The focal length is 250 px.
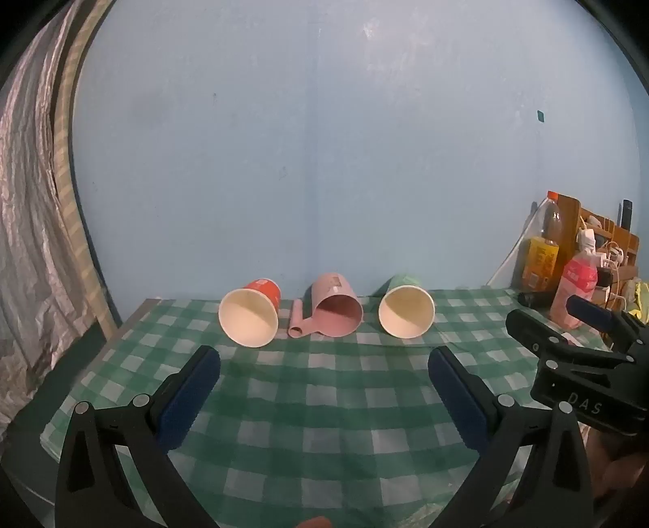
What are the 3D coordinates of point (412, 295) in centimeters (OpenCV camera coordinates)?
(13.7, 3.3, 36.2)

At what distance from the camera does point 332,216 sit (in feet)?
1.417

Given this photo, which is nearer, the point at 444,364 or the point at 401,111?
the point at 444,364

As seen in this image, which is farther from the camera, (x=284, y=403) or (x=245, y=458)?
(x=284, y=403)

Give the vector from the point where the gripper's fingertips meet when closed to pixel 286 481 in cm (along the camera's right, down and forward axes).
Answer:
(-3.2, 15.0, 3.3)

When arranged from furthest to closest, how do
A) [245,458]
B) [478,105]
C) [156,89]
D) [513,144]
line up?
[513,144] > [478,105] > [156,89] > [245,458]

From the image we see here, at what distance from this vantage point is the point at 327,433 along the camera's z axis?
0.217 metres

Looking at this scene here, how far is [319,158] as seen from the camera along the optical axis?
1.281 ft

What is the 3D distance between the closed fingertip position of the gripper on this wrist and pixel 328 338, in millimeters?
248

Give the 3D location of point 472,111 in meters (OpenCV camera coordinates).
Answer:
(0.306, -0.331, 0.360)

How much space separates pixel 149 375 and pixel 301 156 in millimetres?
410

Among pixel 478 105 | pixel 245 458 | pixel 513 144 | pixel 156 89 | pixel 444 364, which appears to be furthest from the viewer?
pixel 513 144

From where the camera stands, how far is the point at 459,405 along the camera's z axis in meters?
0.070

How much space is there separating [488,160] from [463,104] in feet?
0.425

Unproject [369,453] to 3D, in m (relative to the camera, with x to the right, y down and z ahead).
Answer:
(0.046, 0.174, 0.193)

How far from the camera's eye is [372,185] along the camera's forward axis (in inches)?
16.36

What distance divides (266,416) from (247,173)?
14.42 inches

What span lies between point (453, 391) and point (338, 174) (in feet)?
1.284

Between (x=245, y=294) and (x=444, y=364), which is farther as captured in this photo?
(x=245, y=294)

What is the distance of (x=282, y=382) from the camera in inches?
11.14

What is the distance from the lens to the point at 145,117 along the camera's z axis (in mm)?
317

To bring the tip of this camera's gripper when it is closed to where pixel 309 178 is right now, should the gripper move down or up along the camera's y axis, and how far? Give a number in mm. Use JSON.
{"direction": "up", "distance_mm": 196}

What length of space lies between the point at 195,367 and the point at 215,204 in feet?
1.270

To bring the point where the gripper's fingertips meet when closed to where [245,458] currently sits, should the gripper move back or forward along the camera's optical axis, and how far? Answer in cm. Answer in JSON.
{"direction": "forward", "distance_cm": 5.1}

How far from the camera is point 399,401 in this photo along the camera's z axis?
255 millimetres

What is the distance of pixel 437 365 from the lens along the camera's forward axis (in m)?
0.093

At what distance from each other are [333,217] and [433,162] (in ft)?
0.724
